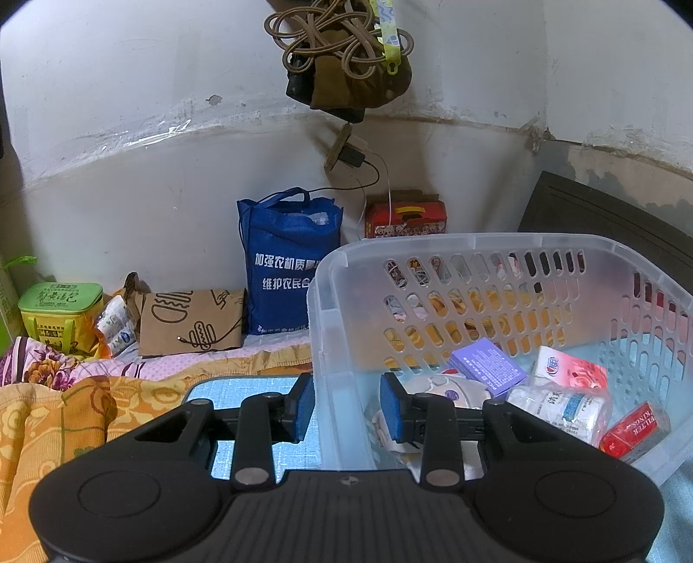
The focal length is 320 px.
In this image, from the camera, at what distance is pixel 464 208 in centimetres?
100.5

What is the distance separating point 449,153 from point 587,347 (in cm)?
83.2

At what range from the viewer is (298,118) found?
0.70m

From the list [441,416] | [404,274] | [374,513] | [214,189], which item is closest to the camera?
[374,513]

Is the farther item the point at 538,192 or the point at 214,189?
the point at 538,192

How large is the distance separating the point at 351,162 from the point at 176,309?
611 millimetres

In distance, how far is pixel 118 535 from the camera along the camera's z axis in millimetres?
35

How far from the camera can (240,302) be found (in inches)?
32.78

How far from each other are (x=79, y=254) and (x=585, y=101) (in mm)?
1689

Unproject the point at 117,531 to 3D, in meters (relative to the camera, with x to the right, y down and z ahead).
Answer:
(-0.041, 0.039, 0.036)

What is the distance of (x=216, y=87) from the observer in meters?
0.59

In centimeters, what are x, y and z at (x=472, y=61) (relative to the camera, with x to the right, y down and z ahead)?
(39.6, -78.9, 73.5)

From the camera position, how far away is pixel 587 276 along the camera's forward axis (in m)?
0.23

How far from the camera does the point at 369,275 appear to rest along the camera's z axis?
0.655 feet

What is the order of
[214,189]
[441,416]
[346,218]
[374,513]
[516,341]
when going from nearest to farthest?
[374,513] → [441,416] → [516,341] → [214,189] → [346,218]

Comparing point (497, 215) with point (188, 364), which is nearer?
point (188, 364)

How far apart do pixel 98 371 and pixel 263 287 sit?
455 mm

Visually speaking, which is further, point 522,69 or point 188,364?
point 522,69

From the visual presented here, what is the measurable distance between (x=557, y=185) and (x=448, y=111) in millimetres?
496

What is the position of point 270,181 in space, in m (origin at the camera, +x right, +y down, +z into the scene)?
(-0.197, -0.334, 0.767)

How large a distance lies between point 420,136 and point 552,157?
0.58 m

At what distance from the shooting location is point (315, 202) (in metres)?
0.80

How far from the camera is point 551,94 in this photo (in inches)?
32.93
